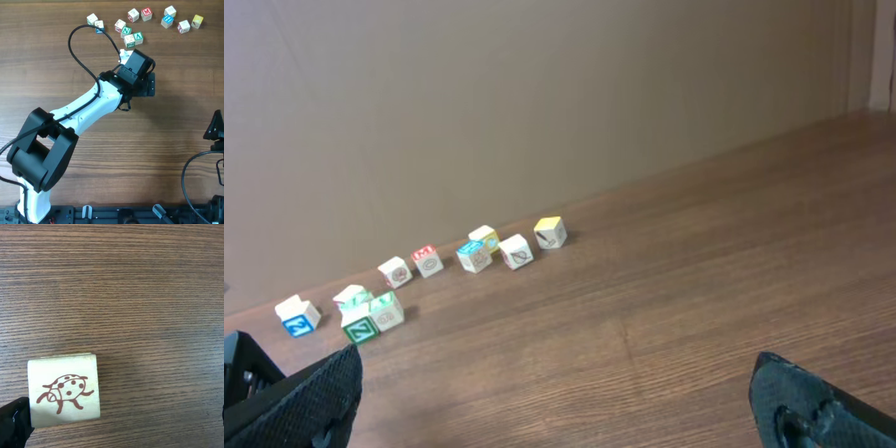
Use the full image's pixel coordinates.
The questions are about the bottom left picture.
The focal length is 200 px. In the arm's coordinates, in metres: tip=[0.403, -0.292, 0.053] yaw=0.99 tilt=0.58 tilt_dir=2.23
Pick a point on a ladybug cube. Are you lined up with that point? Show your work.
Ladybug cube: pixel (63, 391)
Spot straight below the gripper: (113, 386)
Offset right in the picture ≈ -0.031 m
Offset up in the picture ≈ 0.009 m (measured parallel to the ground, though from here the point appears below the landing spot)
Picture right, in the arm's axes = (cos(yaw), sin(yaw)) = (cos(0.99), sin(0.99)) = (0.549, 0.836)
Picture up, in the arm's axes = (-sin(yaw), cos(yaw)) = (-0.836, 0.549)
Move = offset right × picture right + offset up × picture up = -0.031 × (0.549, 0.836) + 0.009 × (-0.836, 0.549) = (-0.025, -0.021) m
Goal = tip + move = (0.403, -0.292) + (-0.025, -0.021) = (0.378, -0.313) m
Distance to move = √((-0.025)² + (-0.021)²) = 0.033 m
Lined up (within 0.02 m)? 0.033 ≥ 0.02, so no
